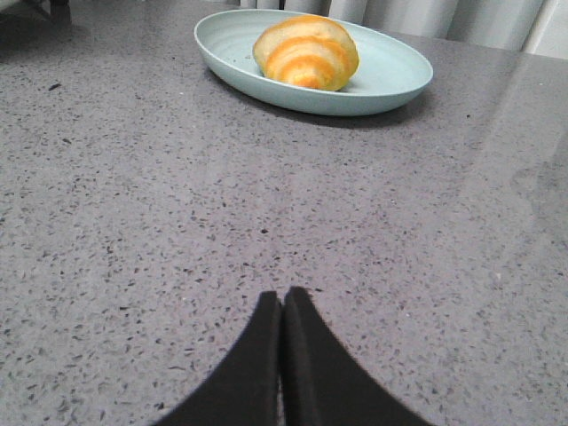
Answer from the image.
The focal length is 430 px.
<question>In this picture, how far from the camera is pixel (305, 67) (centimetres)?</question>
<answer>About 31.2 cm</answer>
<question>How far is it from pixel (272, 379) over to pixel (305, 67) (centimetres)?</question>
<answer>About 27.0 cm</answer>
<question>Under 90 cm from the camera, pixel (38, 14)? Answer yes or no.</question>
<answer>Yes</answer>
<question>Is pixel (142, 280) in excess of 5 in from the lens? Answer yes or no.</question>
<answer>Yes</answer>
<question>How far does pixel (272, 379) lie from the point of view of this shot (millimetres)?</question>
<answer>About 74 mm</answer>
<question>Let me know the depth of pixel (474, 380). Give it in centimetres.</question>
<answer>About 16.7 cm</answer>
